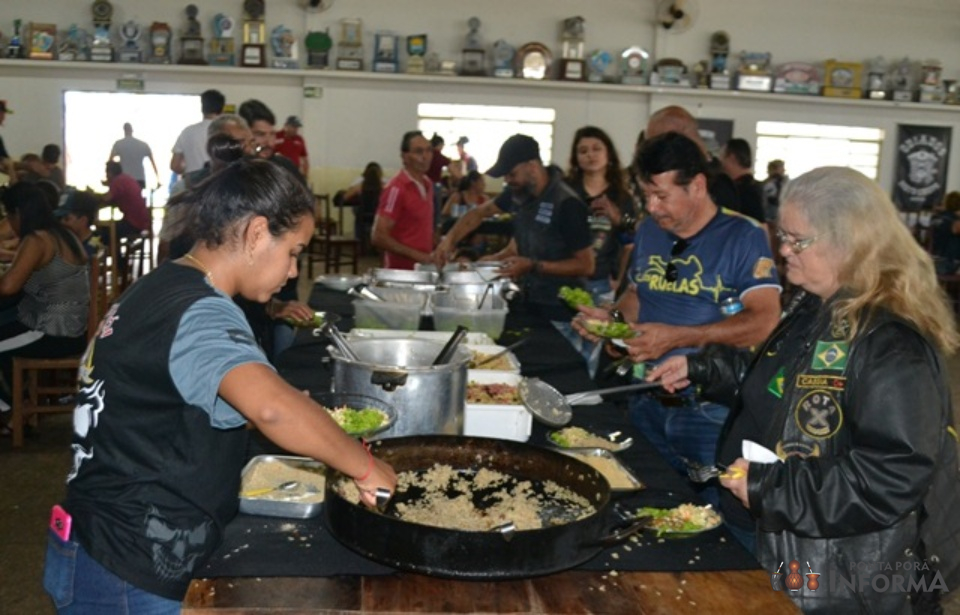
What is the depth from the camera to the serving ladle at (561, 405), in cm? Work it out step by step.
Opposite edges: (520, 382), (657, 388)
Real span across the line of sight ≈ 33.3 cm
Span in the image = sqrt((657 - 520)^2 + (388 - 382)^2) = 137 px
Focal length ≈ 990 px
Depth = focal length * real span / span in the image = 990 * 33.3 / 137 = 240.6 cm
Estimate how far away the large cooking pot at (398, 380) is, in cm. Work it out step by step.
Opposite edges: (330, 384), (467, 384)
Real span across the line of sight ≈ 28.0 cm
Span in the image = 467 - 330 = 137 px
Depth = focal length * real span / span in the image = 990 * 28.0 / 137 = 202.3 cm
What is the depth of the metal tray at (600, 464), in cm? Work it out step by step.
Opposite edges: (556, 448), (644, 486)
Real span across the line of sight ≈ 20.8 cm
Span in the image = sqrt((644 - 556)^2 + (486 - 448)^2) = 96 px
Depth = focal length * real span / span in the image = 990 * 20.8 / 96 = 214.5 cm
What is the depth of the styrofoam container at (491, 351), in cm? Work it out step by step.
Opposite edges: (468, 360), (519, 362)
Real span across the line of sight ≈ 15.3 cm
Span in the image = sqrt((519 - 468)^2 + (362 - 360)^2) = 51 px
Depth = focal length * real span / span in the image = 990 * 15.3 / 51 = 297.0 cm
